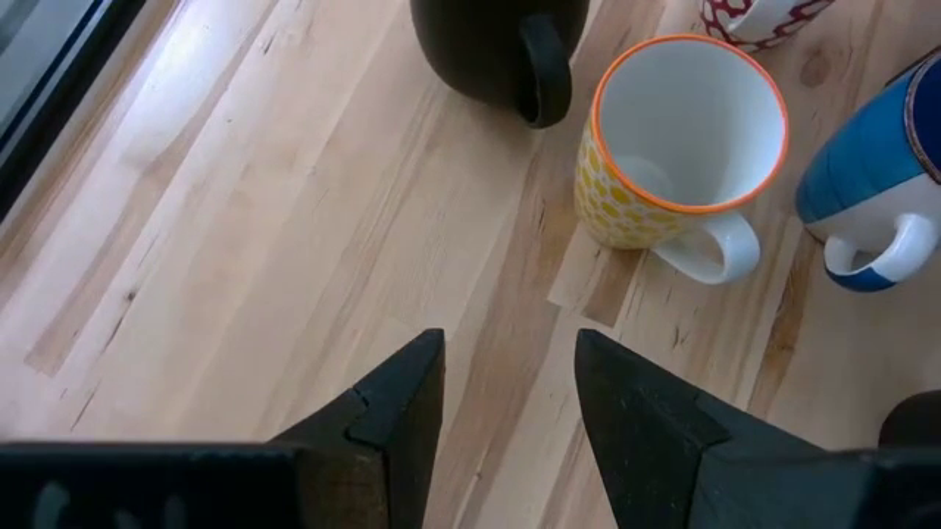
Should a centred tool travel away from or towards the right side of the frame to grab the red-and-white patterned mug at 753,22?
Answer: towards
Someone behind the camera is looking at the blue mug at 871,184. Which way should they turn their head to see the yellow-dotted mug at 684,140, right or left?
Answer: left
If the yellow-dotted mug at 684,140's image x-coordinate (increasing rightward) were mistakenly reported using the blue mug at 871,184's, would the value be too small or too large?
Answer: too large
